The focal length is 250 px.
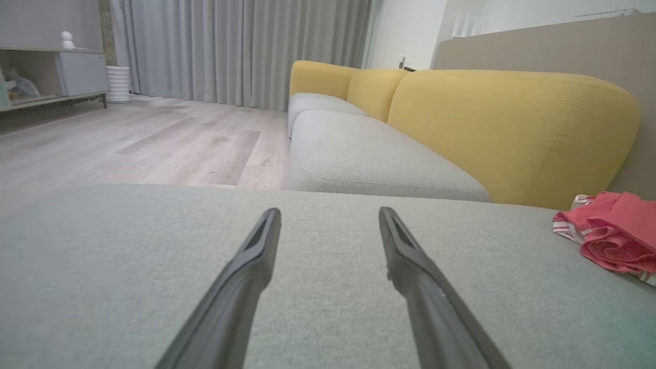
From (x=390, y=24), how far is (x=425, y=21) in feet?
2.52

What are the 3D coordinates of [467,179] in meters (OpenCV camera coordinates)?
(0.398, -0.047, 0.708)

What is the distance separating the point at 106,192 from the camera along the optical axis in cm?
34.3

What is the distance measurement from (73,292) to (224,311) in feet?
0.74

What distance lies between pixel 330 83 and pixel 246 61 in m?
1.34

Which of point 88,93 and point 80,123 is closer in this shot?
point 80,123

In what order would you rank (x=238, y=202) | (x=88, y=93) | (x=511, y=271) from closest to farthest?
1. (x=511, y=271)
2. (x=238, y=202)
3. (x=88, y=93)

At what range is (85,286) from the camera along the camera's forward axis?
0.641 ft

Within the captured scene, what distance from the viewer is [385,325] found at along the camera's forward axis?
0.654ft

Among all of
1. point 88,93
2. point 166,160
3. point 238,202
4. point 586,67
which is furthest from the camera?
point 88,93

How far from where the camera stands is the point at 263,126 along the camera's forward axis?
247.0 centimetres

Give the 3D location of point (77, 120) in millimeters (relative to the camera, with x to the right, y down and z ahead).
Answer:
(-1924, -578, 1825)

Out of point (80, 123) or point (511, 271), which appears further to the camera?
point (80, 123)

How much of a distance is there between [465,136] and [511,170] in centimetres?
24.2

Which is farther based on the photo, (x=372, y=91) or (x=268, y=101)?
(x=268, y=101)

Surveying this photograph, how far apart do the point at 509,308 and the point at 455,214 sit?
0.634 feet

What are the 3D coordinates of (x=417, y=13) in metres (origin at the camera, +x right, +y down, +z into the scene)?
(0.704, -1.433, 1.920)

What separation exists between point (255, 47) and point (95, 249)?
353.6cm

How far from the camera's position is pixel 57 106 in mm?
2080

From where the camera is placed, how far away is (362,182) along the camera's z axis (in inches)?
24.06

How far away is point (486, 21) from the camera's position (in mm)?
1552

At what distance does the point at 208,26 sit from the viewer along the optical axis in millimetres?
2954

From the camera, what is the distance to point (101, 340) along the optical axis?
0.524ft
